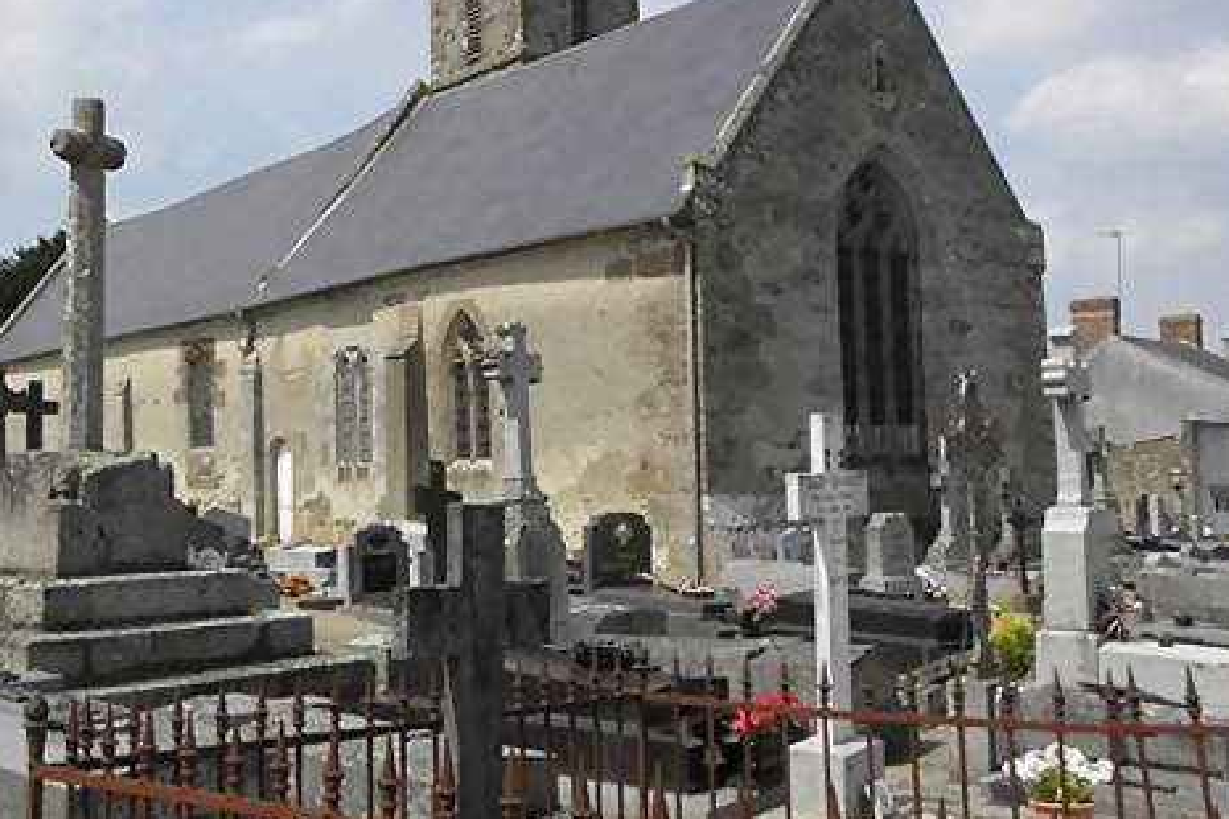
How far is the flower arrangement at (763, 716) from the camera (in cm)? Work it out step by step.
Opposite edges: (729, 722), (807, 706)
Real span: about 31.9 cm
Apparent span = sqrt((807 - 729)^2 + (722 - 706)^2) = 80 px
Focal length: about 1300 px
Depth = focal length * real span / apparent span = 1300 * 31.9 / 80 = 518.4 cm
